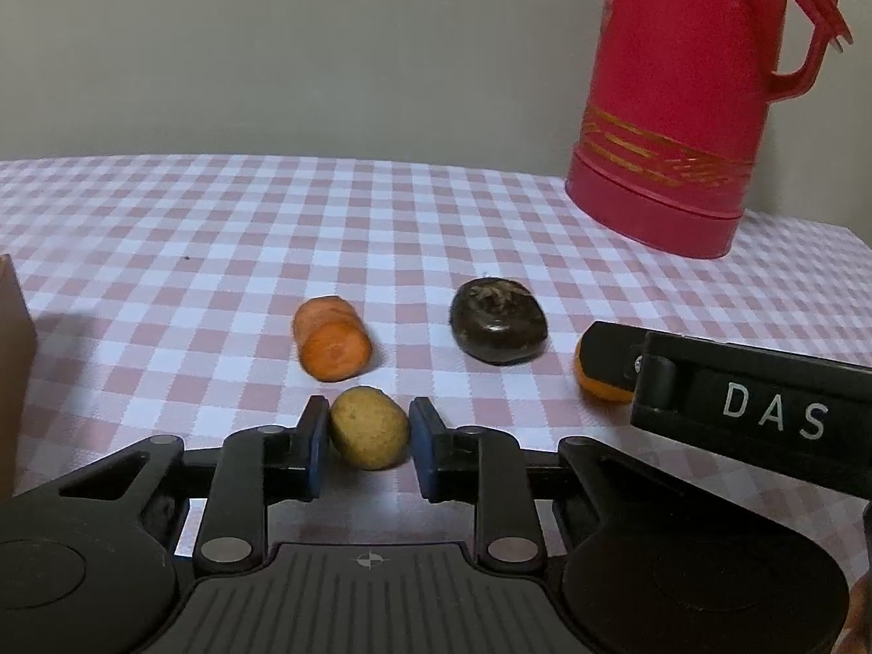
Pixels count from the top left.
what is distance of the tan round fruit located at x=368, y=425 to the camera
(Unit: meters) ~0.136 m
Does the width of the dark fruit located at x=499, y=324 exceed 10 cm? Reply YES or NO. NO
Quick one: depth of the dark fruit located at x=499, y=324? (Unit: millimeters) ~193 mm
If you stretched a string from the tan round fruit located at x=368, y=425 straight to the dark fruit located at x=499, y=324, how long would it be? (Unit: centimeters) ~8.1 cm
